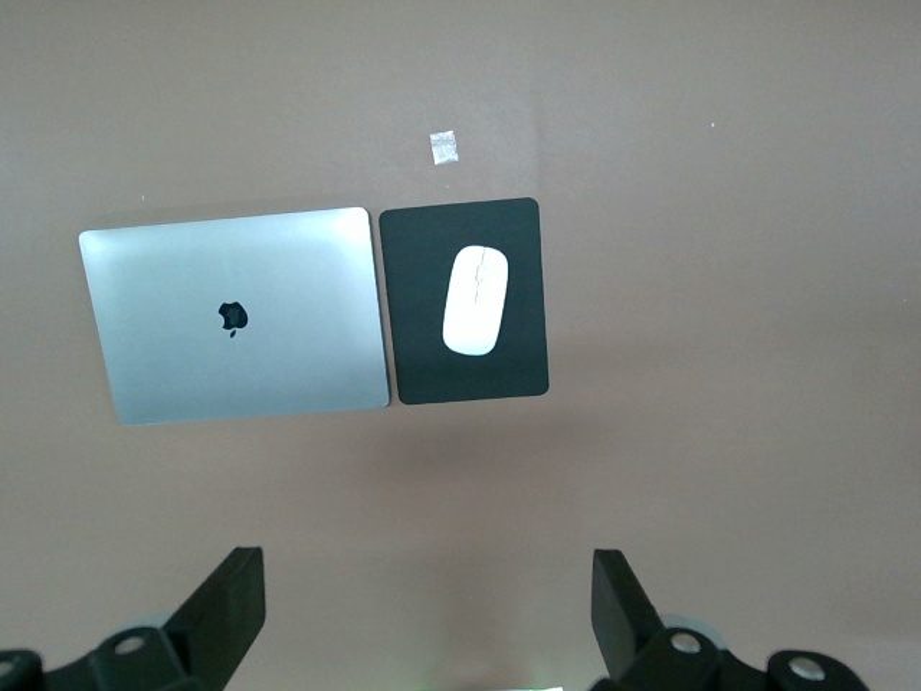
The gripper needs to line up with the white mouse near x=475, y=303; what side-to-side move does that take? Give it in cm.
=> Right by 2.1 centimetres
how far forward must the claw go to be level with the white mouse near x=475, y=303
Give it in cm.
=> 42.8 centimetres
